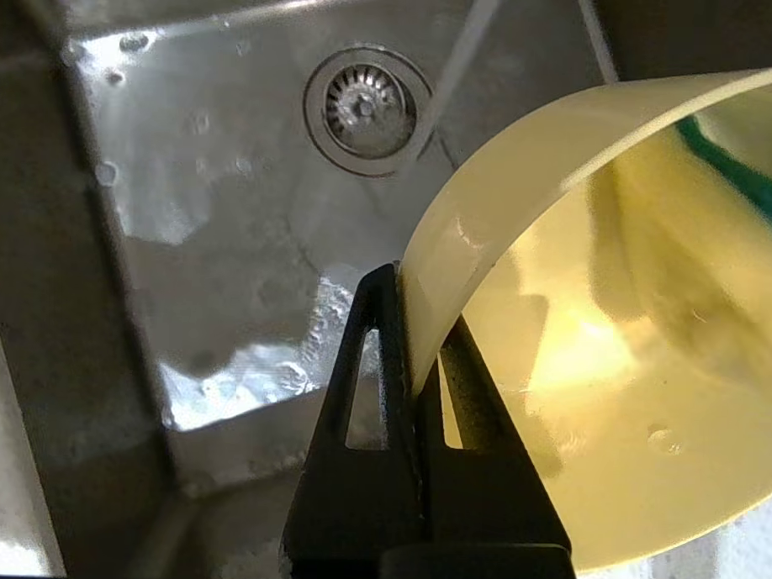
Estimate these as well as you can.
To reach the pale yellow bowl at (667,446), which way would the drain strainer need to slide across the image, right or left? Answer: right
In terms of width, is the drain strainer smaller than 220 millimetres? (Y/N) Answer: Y
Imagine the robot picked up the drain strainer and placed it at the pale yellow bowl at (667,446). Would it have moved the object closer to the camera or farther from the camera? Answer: closer
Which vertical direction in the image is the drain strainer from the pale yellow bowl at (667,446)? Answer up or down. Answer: up
